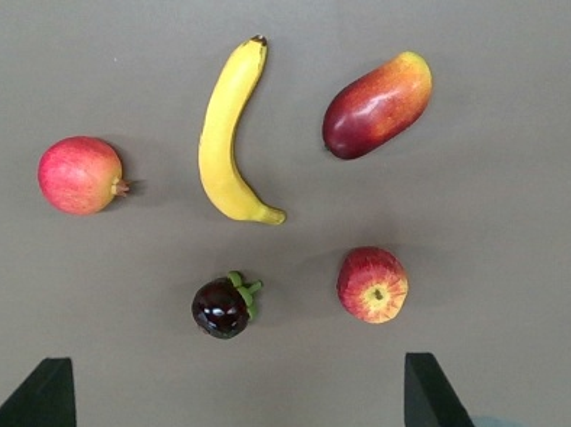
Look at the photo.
Question: Let's figure out how wide the oblong red-yellow fruit located at (378, 106) is.
(1) 9.9 centimetres
(2) 6.1 centimetres
(3) 15.9 centimetres
(4) 25.5 centimetres
Answer: 2

Question: Let's figure out how wide the apple located at (371, 287) is.
(1) 10.1 centimetres
(2) 4.1 centimetres
(3) 6.5 centimetres
(4) 2.6 centimetres
Answer: 3

Question: Let's figure out how wide the dark purple fruit located at (223, 303) is.
(1) 10.9 centimetres
(2) 6.1 centimetres
(3) 19.5 centimetres
(4) 35.1 centimetres
Answer: 2

Question: Let's figure out how wide the evenly red round fruit located at (81, 168) is.
(1) 5.4 centimetres
(2) 7.6 centimetres
Answer: 2

